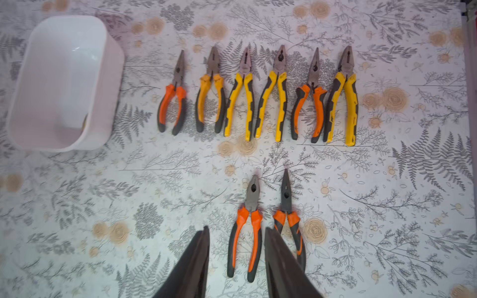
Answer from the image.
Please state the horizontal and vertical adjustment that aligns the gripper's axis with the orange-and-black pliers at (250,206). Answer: Right: 2.6 cm, down: 13.0 cm.
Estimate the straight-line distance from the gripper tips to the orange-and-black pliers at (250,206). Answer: 20.3 cm.
